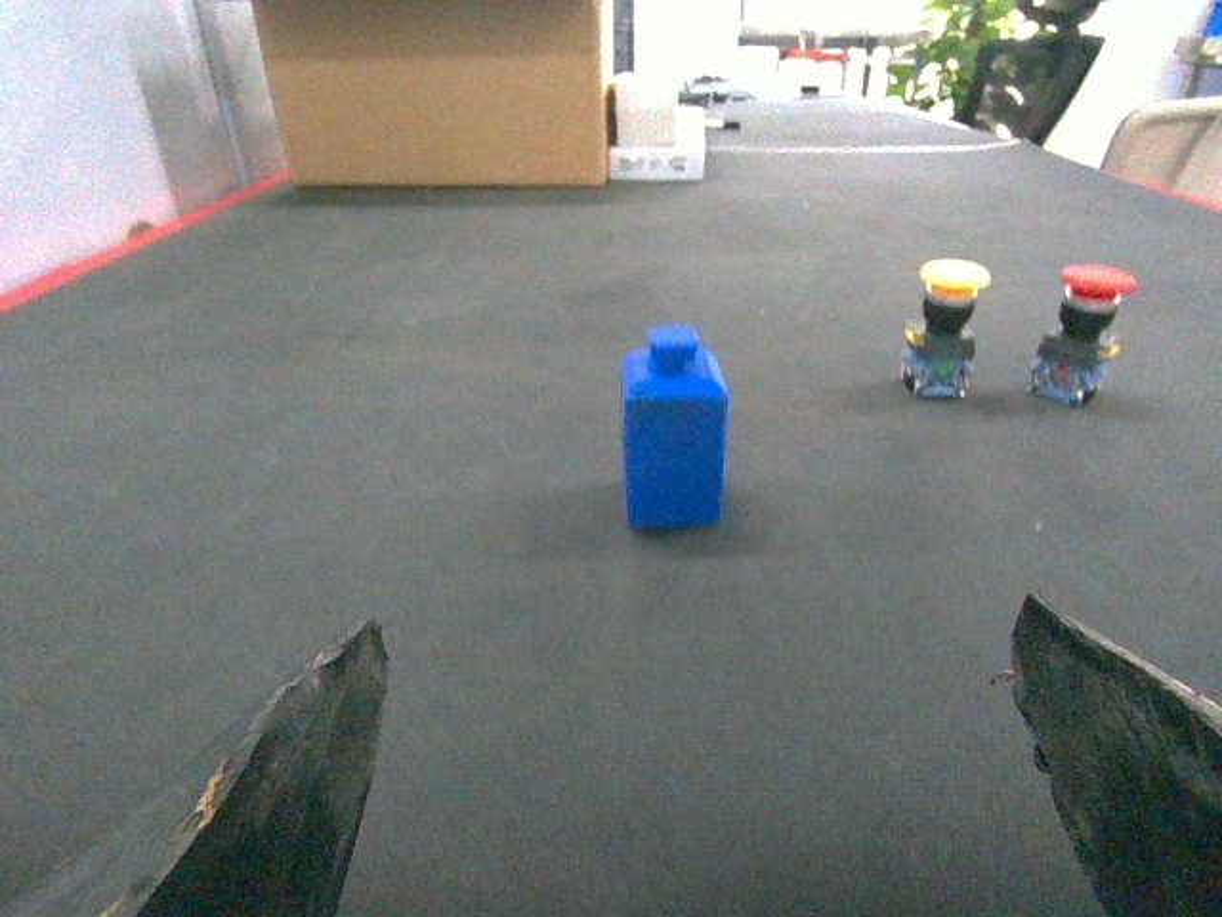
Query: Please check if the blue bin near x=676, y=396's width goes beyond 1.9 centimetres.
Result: Yes
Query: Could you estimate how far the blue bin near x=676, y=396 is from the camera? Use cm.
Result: 34.2 centimetres
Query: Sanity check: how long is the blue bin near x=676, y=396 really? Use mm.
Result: 96 millimetres
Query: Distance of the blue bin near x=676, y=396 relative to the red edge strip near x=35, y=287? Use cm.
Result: 75.5 centimetres
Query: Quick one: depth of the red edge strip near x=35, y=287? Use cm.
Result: 76.3 centimetres
